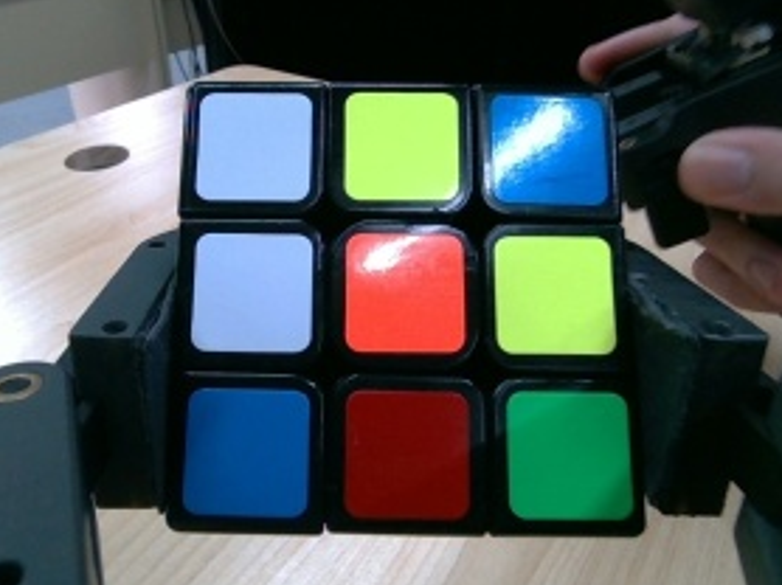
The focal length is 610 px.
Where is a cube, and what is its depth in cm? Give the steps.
Position in the image: (403, 310)
Opposite edges: (405, 82), (405, 532)
Span in the image = 532 - 82 = 450 px
Actual span: about 6.2 cm
Depth = focal length * actual span / span in the image = 610 * 6.2 / 450 = 8.4 cm
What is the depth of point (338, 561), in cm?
20.1
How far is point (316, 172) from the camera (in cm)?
8.7
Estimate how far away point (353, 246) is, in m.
0.09
